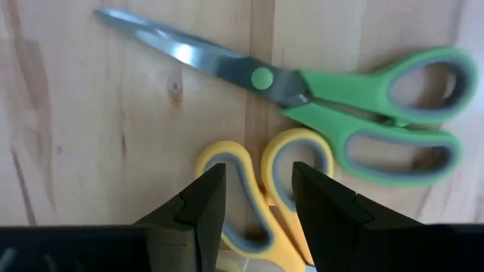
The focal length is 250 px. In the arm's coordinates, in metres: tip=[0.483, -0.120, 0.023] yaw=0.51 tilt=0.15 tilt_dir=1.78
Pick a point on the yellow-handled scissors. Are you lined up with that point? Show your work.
Yellow-handled scissors: pixel (260, 198)
Spot straight below the gripper: (259, 160)
Offset right in the image ≈ 0.002 m
Offset up in the image ≈ -0.022 m
Image right, in the arm's axes = (cos(yaw), sin(yaw)) = (cos(0.51), sin(0.51)) = (0.873, 0.488)
Image up, in the arm's axes = (-sin(yaw), cos(yaw)) = (-0.488, 0.873)
Move = offset right × image right + offset up × image up = 0.002 × (0.873, 0.488) + (-0.022) × (-0.488, 0.873) = (0.012, -0.018) m
Target = tip + move = (0.483, -0.120) + (0.012, -0.018) = (0.495, -0.138) m
Length of the move = √(0.012² + (-0.018)²) = 0.022 m
Lined up (within 0.02 m)? 0.022 ≥ 0.02, so no
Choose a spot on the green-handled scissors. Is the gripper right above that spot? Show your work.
Green-handled scissors: pixel (332, 98)
Spot straight below the gripper: (259, 160)
Offset right in the image ≈ 0.035 m
Offset up in the image ≈ 0.032 m
Image right, in the arm's axes = (cos(yaw), sin(yaw)) = (cos(0.51), sin(0.51)) = (0.873, 0.488)
Image up, in the arm's axes = (-sin(yaw), cos(yaw)) = (-0.488, 0.873)
Move = offset right × image right + offset up × image up = 0.035 × (0.873, 0.488) + 0.032 × (-0.488, 0.873) = (0.015, 0.045) m
Target = tip + move = (0.483, -0.120) + (0.015, 0.045) = (0.498, -0.075) m
Length of the move = √(0.015² + 0.045²) = 0.047 m
Lined up (within 0.02 m)? 0.047 ≥ 0.02, so no
